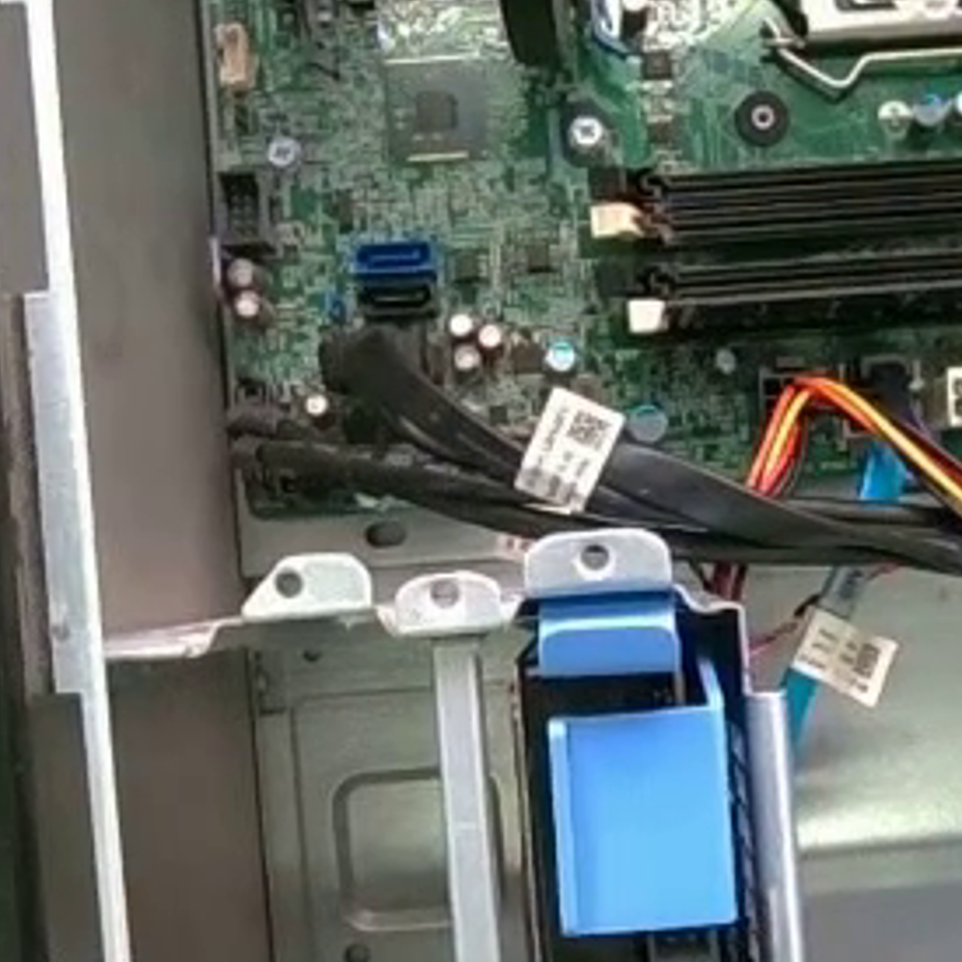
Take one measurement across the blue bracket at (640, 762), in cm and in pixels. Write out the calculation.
Actual size: about 2.1 cm
Endpoints: (551, 771), (728, 755)
Size in pixels = sqrt((728 - 551)^2 + (771 - 755)^2) = 178 px
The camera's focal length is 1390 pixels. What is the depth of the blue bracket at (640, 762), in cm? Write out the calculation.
Distance = focal length * actual size / size in pixels = 1390 * 2.1 / 178 = 16.4 cm
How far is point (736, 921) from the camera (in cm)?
17.1
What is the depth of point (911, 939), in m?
0.323
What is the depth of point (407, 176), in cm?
30.0
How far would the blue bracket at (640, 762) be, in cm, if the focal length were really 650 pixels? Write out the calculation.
Distance = focal length * actual size / size in pixels = 650 * 2.1 / 178 = 7.7 cm
